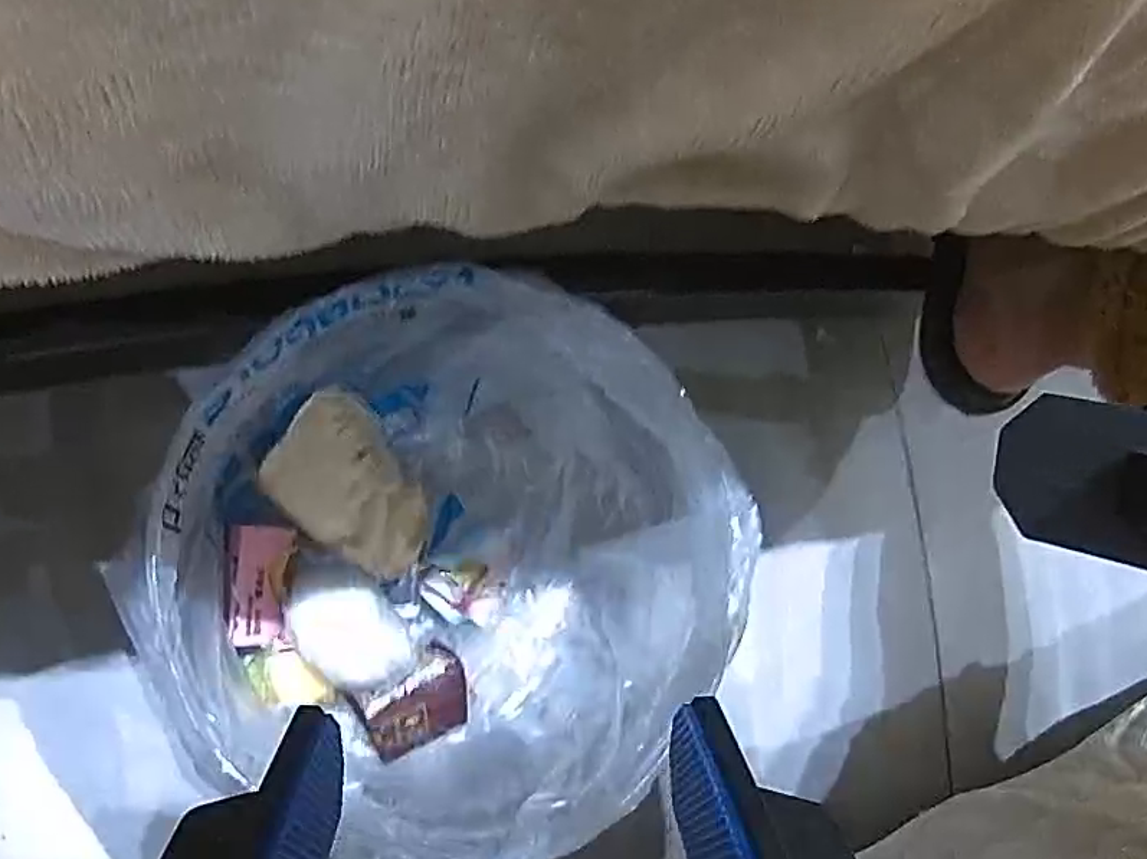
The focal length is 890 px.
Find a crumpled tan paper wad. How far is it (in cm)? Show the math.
Position in the image: (344, 474)
Endpoints: (288, 425), (422, 552)
Apparent size = √((422 - 288)² + (552 - 425)²) = 185 px
Physical size ≈ 9.4 cm
Distance = focal length · physical size / apparent size = 890 · 9.4 / 185 = 45.2 cm
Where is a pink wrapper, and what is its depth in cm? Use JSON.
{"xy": [258, 582], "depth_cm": 43.5}
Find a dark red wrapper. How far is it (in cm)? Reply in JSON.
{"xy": [416, 711], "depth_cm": 45.7}
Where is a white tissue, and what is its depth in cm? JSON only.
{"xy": [344, 632], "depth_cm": 44.5}
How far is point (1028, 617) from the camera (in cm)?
60.5
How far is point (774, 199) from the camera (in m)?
0.209
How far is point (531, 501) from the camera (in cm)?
48.8
